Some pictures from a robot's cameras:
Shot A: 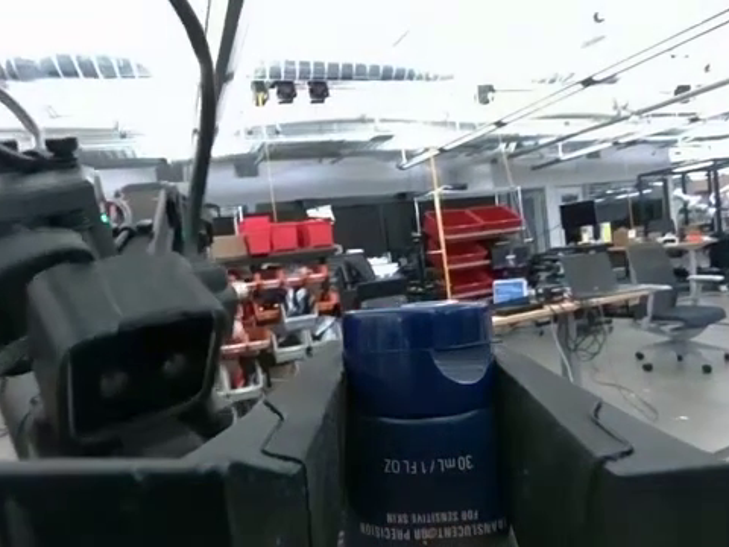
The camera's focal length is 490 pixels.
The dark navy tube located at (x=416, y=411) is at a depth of eight centimetres.
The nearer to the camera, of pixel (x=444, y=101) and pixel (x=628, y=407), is pixel (x=628, y=407).
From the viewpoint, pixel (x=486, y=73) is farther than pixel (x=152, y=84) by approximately ninety centimetres.
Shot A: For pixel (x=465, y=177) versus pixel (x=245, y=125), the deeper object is pixel (x=465, y=177).
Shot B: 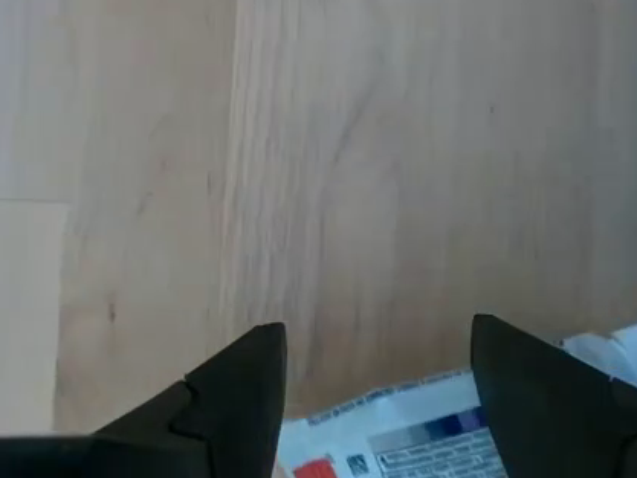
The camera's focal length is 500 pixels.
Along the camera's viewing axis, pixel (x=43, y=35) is fourteen centimetres out.
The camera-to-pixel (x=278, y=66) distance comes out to thirteen centimetres.
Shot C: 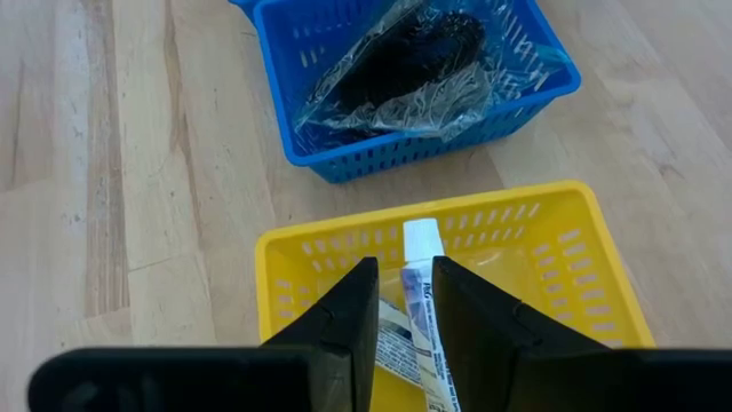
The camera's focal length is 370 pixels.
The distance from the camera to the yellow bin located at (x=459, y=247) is twenty centimetres.
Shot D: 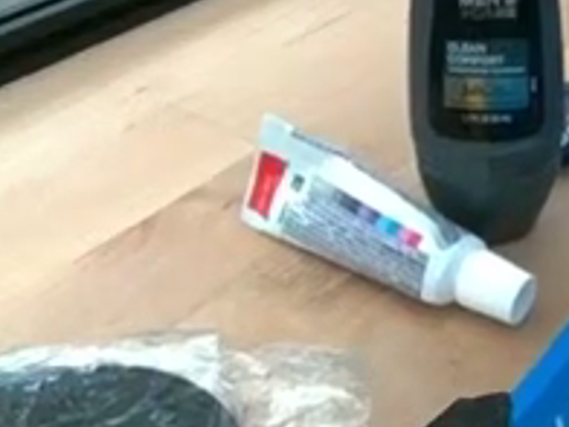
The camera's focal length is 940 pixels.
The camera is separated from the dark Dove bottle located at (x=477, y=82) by twenty-six centimetres.
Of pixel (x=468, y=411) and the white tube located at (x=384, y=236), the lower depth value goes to pixel (x=468, y=411).
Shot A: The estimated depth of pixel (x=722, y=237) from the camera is five hundred seventeen centimetres.
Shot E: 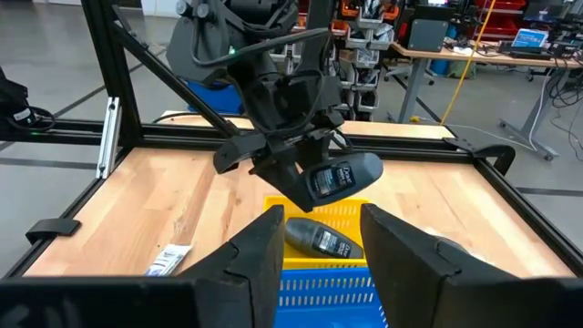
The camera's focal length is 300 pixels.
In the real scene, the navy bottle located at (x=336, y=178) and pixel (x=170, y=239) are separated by twenty-six centimetres, point to point.
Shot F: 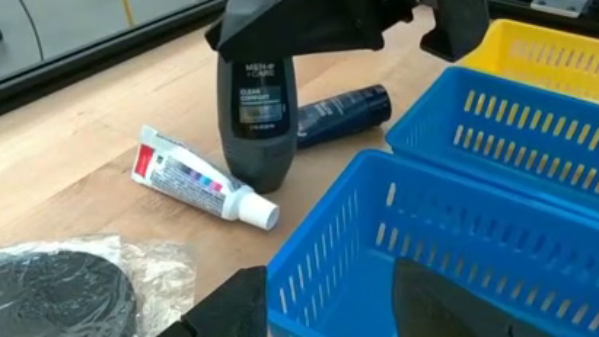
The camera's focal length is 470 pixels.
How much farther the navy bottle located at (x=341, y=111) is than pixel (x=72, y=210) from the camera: six centimetres.
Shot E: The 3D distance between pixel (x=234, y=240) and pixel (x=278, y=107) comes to twenty-five centimetres.
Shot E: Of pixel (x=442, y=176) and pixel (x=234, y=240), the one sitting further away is pixel (x=442, y=176).
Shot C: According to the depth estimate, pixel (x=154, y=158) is twenty-five centimetres from the camera.
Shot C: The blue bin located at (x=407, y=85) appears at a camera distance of nineteen centimetres.
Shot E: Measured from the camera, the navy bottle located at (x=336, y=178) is thirty centimetres away.
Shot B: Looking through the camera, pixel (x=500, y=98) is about twelve centimetres away.
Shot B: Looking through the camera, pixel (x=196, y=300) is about thirteen centimetres away.
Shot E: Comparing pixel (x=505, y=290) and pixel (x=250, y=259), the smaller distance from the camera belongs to pixel (x=505, y=290).
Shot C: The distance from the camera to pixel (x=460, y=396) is eight centimetres.
